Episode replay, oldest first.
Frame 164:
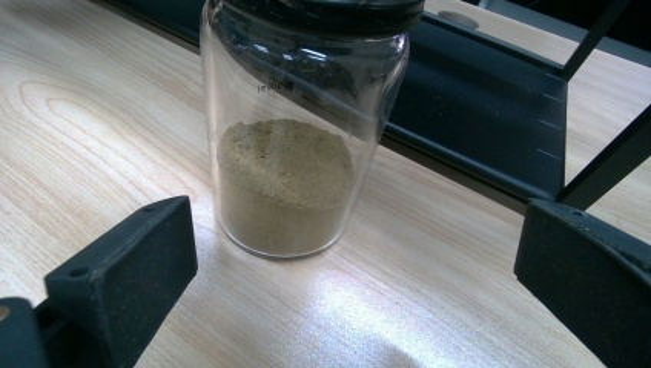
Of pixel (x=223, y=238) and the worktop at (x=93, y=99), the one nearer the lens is pixel (x=223, y=238).
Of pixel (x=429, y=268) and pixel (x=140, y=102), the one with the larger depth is pixel (x=140, y=102).
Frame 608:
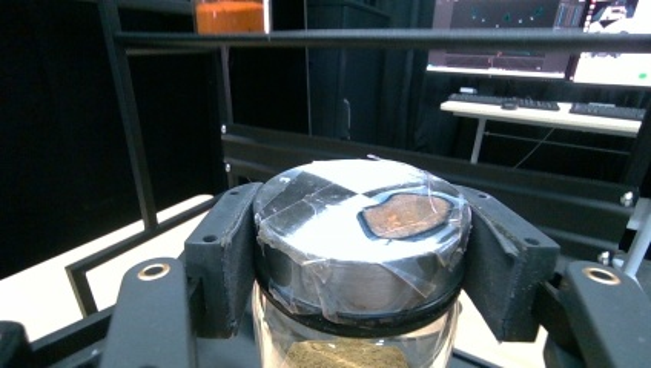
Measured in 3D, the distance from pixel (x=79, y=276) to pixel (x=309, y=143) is 23 cm.
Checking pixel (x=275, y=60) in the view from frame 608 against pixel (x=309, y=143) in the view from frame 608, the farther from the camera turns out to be pixel (x=275, y=60) in the view from frame 608.
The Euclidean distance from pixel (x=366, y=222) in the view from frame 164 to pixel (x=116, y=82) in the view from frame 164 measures 11 cm.
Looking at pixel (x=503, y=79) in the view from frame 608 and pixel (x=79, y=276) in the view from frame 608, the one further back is pixel (x=503, y=79) in the view from frame 608.
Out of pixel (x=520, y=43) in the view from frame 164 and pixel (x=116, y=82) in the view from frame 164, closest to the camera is pixel (x=116, y=82) in the view from frame 164.
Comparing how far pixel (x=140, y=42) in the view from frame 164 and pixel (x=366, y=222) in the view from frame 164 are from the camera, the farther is pixel (x=140, y=42) in the view from frame 164.
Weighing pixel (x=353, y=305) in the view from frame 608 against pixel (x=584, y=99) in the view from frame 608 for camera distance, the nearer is pixel (x=353, y=305) in the view from frame 608.
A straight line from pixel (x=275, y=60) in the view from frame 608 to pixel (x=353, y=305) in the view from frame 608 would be 146 cm long.
